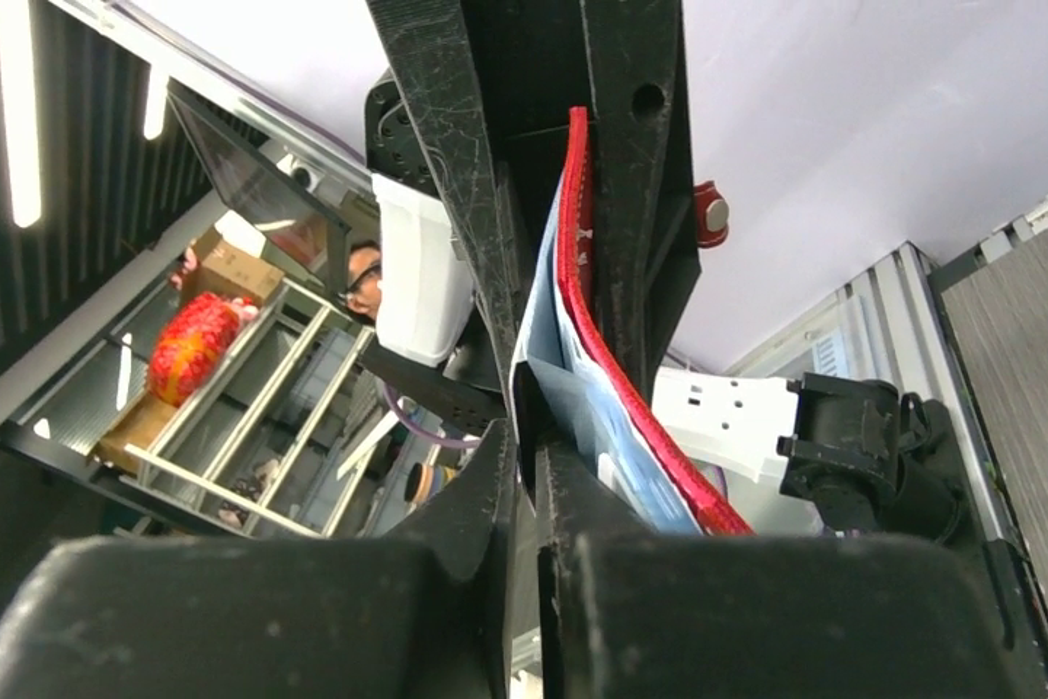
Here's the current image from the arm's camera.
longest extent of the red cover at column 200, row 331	0.66 m
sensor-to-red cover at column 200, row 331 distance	3.59 m
